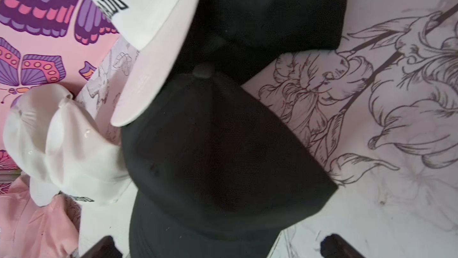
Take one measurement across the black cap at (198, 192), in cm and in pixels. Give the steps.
Physical size ≈ 15.1 cm
Edge pixels: (125, 126), (267, 255)
Size in pixels = √((267 - 125)² + (255 - 126)²) = 192 px
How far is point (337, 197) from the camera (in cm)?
14.9
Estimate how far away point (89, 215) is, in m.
0.36
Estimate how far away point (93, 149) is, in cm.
24.6
